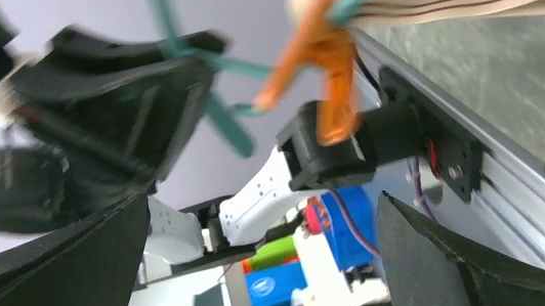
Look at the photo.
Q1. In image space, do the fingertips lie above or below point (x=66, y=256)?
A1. Above

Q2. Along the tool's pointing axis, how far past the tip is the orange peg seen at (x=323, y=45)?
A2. About 36 millimeters

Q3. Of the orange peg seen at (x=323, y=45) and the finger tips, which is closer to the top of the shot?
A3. The orange peg seen at (x=323, y=45)

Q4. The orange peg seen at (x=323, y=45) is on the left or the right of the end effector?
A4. Right

